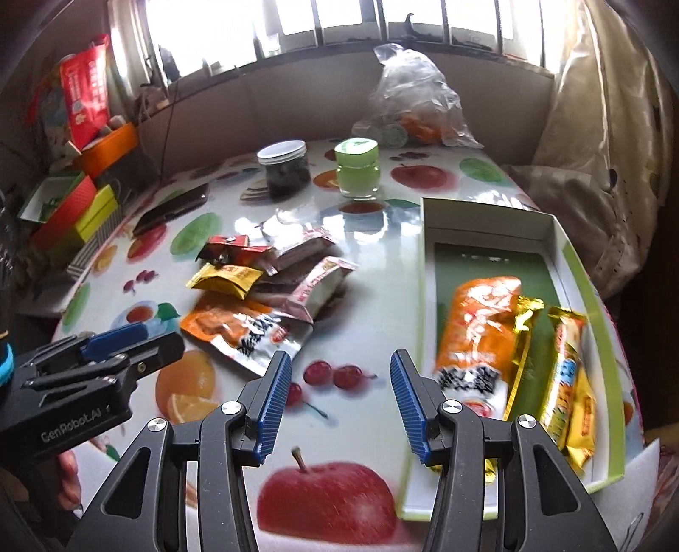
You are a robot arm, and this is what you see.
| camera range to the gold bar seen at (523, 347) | 13.2 cm |
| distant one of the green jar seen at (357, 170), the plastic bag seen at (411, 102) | the plastic bag |
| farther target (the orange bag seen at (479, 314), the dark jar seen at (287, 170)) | the dark jar |
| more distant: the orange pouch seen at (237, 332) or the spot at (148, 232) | the spot at (148, 232) |
